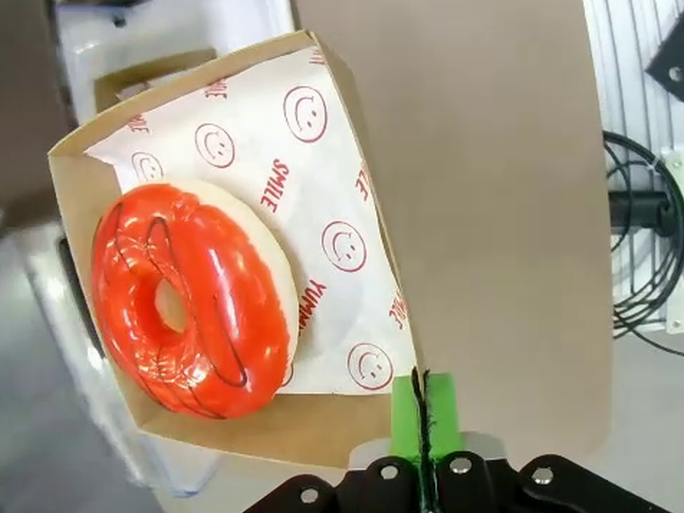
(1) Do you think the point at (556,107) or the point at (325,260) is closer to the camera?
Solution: point at (325,260)
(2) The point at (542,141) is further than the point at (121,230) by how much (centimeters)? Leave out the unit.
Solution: 25.4
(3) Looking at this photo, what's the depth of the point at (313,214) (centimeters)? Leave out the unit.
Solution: 16.9
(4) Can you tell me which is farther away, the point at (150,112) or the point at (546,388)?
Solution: point at (546,388)
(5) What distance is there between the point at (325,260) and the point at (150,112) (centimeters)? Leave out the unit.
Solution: 8.5
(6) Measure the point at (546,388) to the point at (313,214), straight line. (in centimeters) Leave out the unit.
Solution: 43.3
